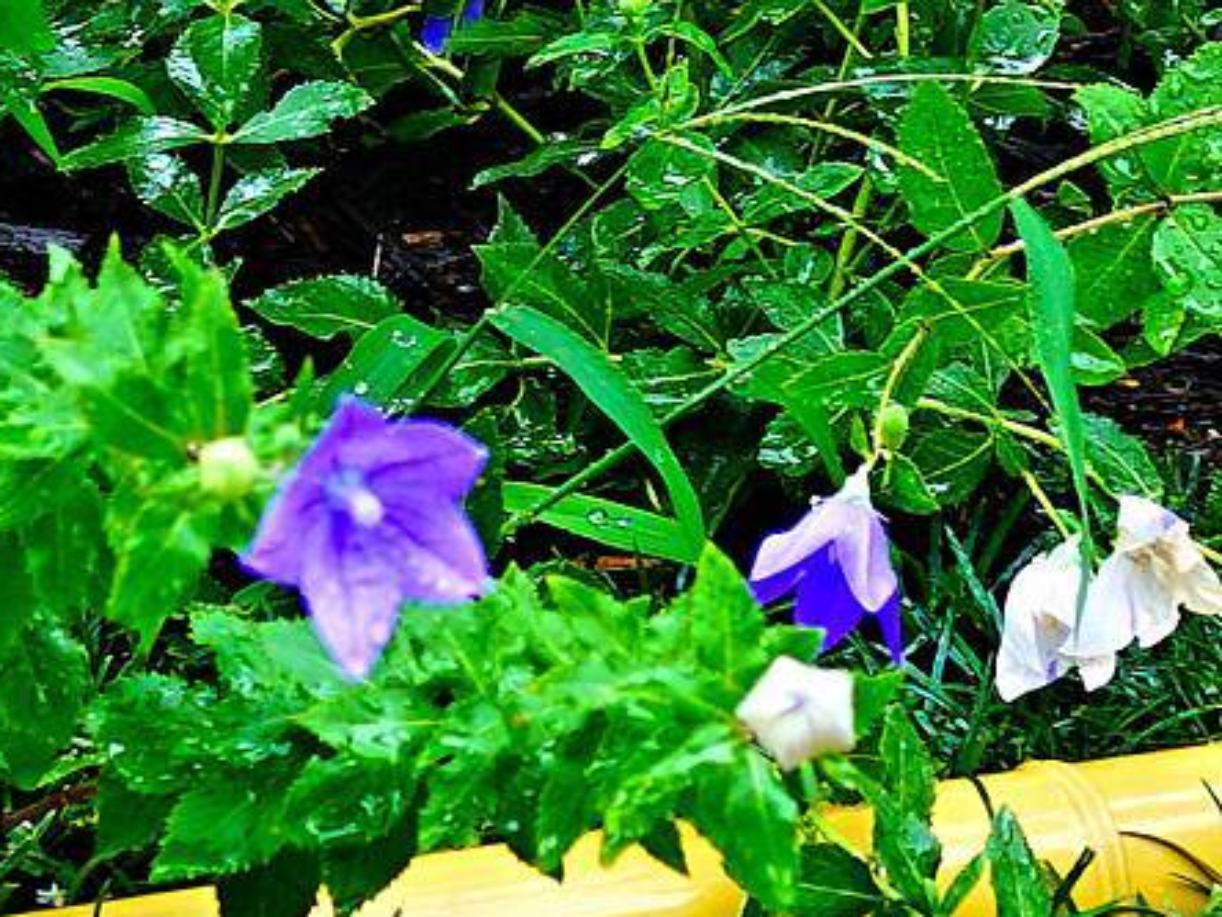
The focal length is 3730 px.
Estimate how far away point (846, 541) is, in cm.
109.3
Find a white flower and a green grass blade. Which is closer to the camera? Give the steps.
White flower: at (1047, 629), depth ≈ 113.7 cm
Green grass blade: at (1055, 345), depth ≈ 97.6 cm
Compare the depths: 97.6 < 113.7
Closer: green grass blade
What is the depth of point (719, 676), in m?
0.872
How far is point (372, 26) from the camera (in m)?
1.414
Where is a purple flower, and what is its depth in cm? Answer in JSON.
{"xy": [372, 527], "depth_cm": 81.8}
